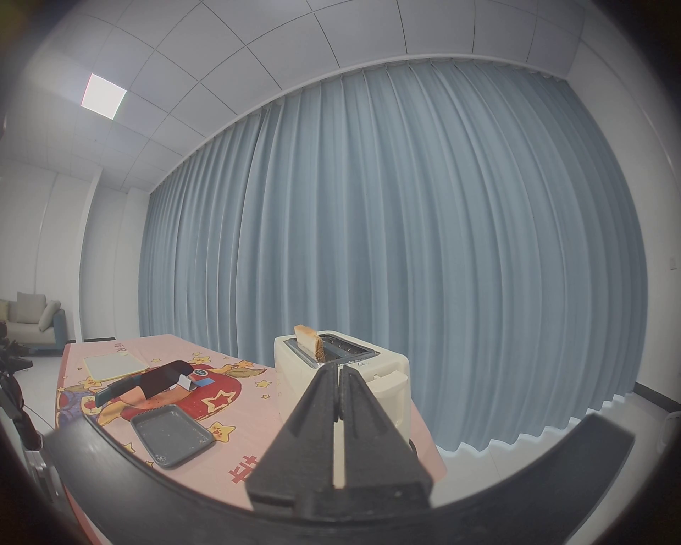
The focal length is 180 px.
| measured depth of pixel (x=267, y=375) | 46.1 cm. |
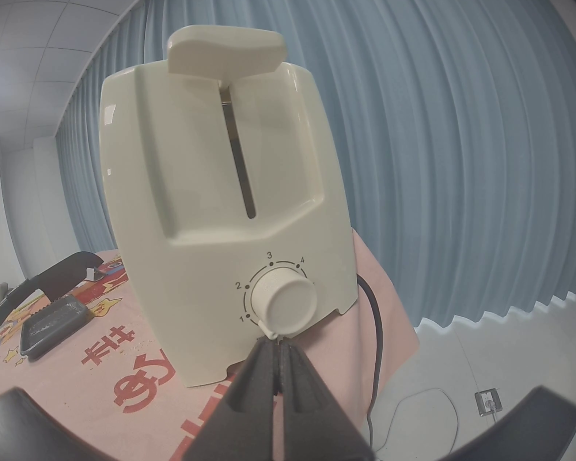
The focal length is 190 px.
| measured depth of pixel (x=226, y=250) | 7.9 cm. |
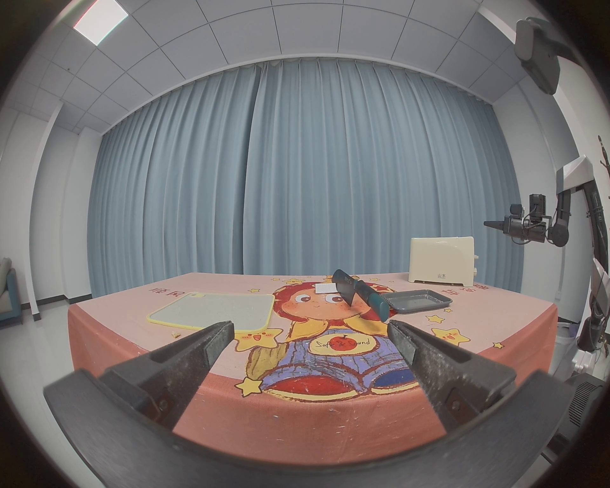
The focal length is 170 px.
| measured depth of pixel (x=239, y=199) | 122.8 cm. |
